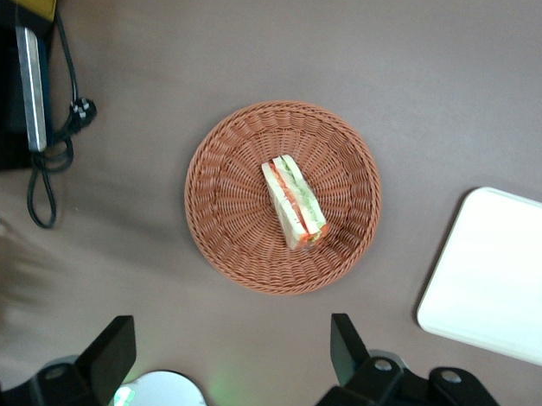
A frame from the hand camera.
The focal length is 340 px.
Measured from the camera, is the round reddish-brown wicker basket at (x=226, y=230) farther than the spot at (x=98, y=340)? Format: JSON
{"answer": true}
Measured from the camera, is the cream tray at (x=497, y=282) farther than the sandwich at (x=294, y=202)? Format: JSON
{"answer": true}
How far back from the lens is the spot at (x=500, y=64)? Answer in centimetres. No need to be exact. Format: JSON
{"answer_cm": 50}
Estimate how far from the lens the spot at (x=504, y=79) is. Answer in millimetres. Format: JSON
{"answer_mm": 508}
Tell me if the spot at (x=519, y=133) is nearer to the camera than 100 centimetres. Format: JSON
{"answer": true}
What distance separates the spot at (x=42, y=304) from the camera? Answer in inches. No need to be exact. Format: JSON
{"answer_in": 24}
